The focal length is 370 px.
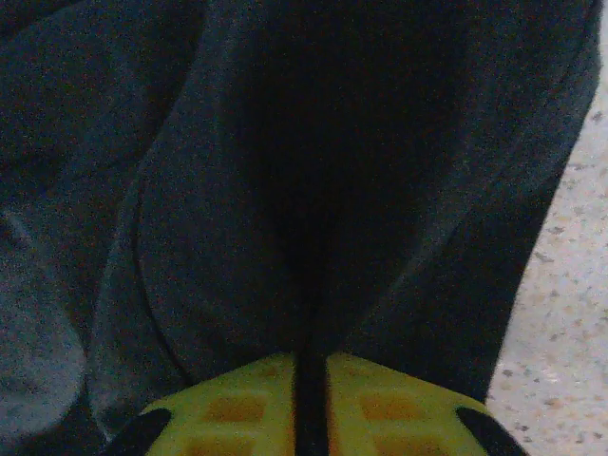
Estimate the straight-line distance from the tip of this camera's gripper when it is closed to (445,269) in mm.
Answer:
43

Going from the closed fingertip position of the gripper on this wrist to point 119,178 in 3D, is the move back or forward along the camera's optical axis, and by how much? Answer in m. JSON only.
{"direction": "forward", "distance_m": 0.020}

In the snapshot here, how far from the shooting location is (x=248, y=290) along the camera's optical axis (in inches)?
3.99

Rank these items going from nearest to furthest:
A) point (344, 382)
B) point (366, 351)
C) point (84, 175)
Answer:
point (344, 382)
point (366, 351)
point (84, 175)

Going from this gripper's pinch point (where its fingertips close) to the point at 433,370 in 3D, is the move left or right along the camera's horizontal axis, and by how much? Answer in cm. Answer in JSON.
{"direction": "right", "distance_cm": 3.3}

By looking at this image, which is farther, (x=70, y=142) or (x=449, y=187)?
(x=70, y=142)

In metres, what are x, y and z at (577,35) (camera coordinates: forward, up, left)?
(0.079, 0.042, -0.058)

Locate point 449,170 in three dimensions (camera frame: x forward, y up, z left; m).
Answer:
(0.088, 0.015, -0.034)

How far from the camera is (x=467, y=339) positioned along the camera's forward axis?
99 mm

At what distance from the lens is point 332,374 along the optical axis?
0.08 metres

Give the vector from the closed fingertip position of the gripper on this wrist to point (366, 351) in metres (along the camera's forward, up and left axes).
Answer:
(0.001, 0.004, -0.014)

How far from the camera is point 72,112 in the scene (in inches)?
4.43

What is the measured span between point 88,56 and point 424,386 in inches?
4.85

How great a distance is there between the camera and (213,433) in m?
0.06

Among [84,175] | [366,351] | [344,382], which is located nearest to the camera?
[344,382]

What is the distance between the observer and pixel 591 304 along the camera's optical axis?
0.300 feet

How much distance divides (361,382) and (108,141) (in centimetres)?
9.8

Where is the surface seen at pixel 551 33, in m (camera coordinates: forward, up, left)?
(0.080, 0.043, -0.054)

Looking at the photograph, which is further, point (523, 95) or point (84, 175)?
point (84, 175)

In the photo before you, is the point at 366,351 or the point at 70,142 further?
the point at 70,142

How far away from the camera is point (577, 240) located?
0.293 ft

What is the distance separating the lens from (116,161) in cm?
11.2

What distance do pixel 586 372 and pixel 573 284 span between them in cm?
2.4

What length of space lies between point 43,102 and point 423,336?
0.431 feet

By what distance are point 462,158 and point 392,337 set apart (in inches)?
1.89

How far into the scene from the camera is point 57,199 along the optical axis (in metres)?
0.12
